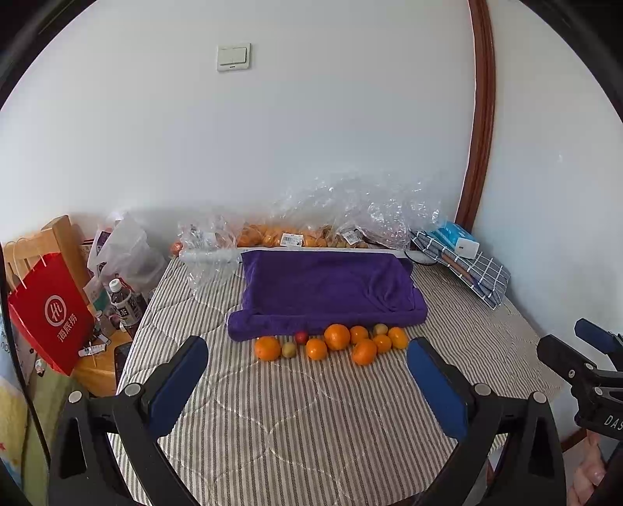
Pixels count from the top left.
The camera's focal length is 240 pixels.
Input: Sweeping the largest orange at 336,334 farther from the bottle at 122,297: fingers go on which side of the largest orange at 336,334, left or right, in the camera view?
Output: left
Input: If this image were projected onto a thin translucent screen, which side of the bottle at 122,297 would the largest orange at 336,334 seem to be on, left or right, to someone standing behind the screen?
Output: left
